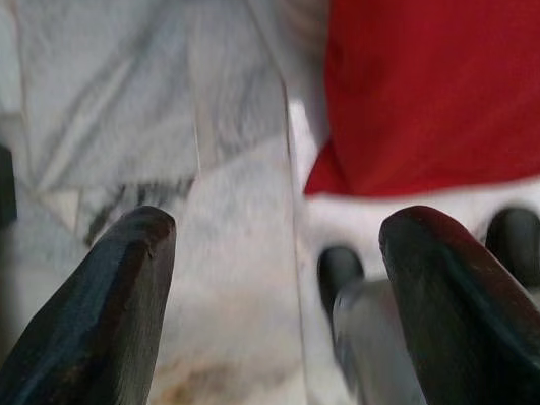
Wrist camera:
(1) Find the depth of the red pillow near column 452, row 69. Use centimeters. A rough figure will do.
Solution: Looks like 35 centimeters.
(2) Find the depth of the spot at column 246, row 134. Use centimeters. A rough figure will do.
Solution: Looks like 63 centimeters.
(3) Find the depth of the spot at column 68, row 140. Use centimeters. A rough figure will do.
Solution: Looks like 65 centimeters.
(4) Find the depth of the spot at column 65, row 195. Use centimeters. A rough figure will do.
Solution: Looks like 65 centimeters.
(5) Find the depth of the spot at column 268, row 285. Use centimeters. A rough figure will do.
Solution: Looks like 63 centimeters.
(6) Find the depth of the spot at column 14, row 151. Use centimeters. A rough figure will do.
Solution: Looks like 66 centimeters.
